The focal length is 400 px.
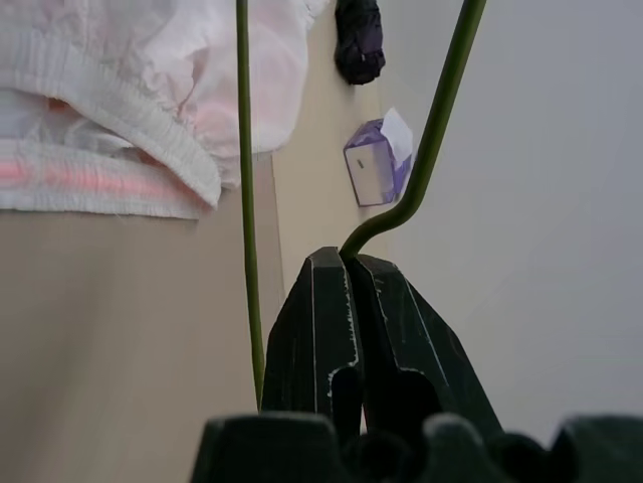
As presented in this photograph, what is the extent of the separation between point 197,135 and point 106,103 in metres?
0.057

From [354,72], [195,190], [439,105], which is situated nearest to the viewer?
[439,105]

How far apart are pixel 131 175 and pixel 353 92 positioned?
44.7 cm

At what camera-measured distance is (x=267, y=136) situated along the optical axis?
0.963 feet

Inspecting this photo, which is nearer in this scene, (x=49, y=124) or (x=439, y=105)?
(x=439, y=105)

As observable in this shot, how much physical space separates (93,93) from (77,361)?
0.131 m

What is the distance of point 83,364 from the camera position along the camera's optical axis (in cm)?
19.5

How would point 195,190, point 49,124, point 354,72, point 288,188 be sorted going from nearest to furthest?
point 49,124, point 195,190, point 288,188, point 354,72

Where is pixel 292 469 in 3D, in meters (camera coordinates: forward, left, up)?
(0.044, 0.003, -0.025)

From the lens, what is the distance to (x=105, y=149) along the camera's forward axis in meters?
0.207

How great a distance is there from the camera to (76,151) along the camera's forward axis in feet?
0.634

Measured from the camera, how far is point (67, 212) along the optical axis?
19.5cm

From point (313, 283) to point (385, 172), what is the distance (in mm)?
496

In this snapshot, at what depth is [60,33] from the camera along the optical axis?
17.1 cm

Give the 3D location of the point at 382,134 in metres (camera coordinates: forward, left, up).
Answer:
(0.526, -0.082, 0.141)

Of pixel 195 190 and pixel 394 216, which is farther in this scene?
pixel 195 190

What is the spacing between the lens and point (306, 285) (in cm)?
7.3

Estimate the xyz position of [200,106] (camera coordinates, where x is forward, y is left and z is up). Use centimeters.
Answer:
(24.5, 7.4, 8.4)

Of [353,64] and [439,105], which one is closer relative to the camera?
[439,105]

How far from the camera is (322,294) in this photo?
0.069 m

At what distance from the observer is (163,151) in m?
0.225

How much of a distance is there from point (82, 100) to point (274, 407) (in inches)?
7.31

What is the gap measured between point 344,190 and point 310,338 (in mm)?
480
